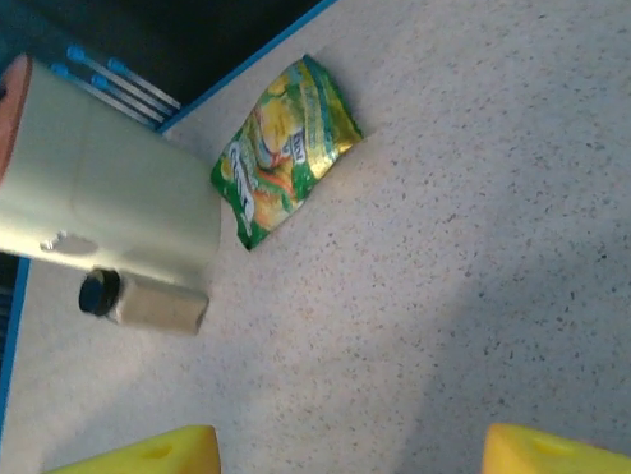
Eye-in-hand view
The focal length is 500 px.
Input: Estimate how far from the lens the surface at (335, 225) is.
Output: About 16.5 inches
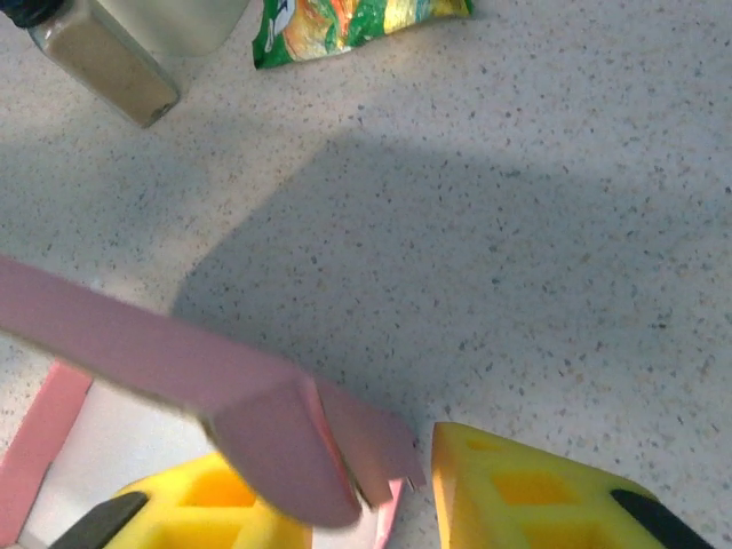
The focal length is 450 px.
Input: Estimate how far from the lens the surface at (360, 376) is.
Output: About 9.1 inches
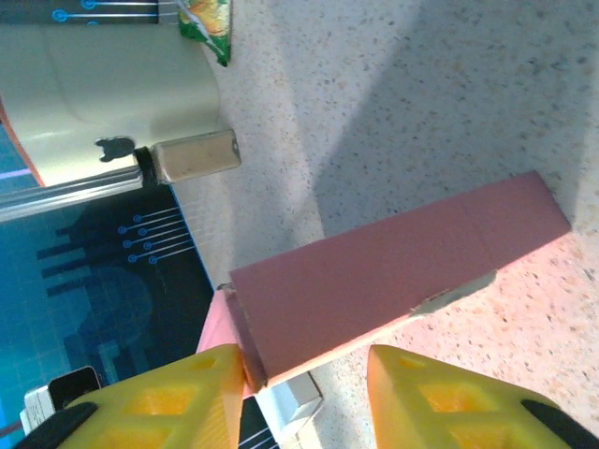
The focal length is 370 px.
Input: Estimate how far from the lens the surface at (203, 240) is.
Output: About 28.2 inches
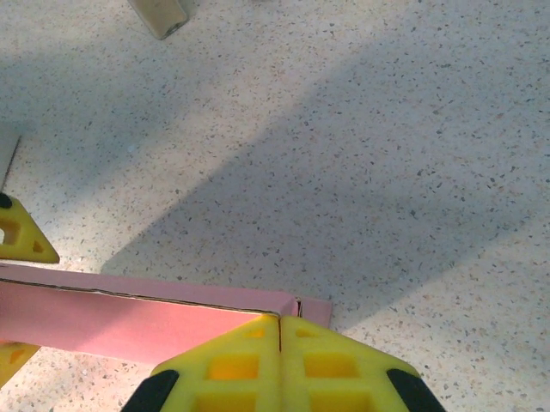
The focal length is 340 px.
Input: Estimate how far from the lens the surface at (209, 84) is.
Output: About 12.6 inches
